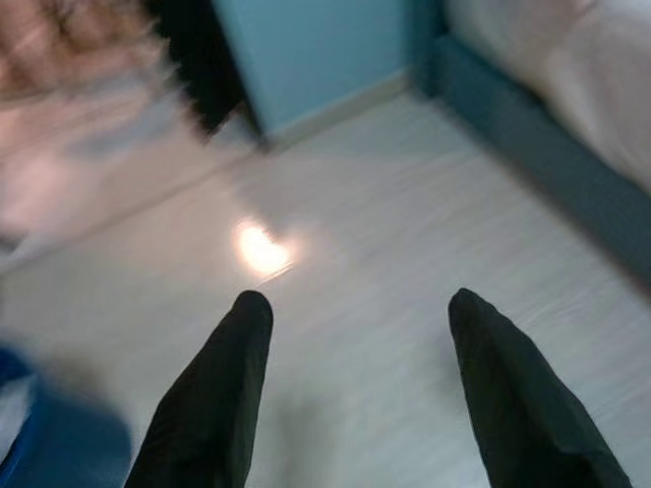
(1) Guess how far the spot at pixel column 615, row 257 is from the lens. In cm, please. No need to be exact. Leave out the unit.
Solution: 80
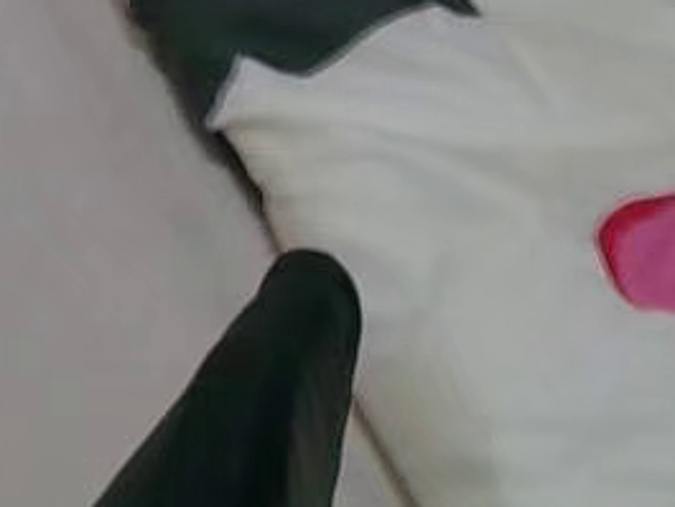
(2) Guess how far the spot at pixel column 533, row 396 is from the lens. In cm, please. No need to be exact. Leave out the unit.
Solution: 27
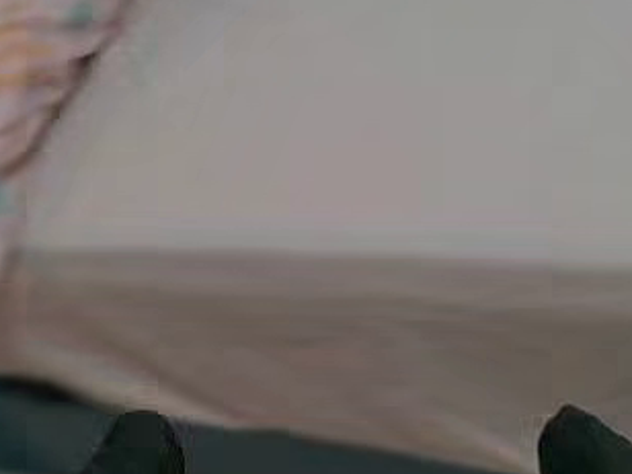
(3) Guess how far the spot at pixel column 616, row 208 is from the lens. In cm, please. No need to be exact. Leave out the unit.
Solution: 55
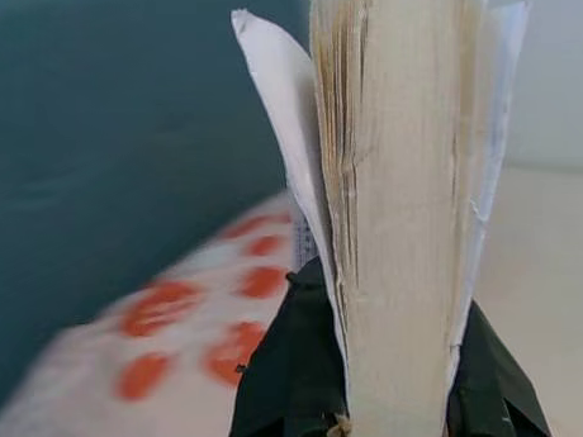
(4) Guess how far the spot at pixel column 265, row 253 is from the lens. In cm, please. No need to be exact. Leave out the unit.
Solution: 61
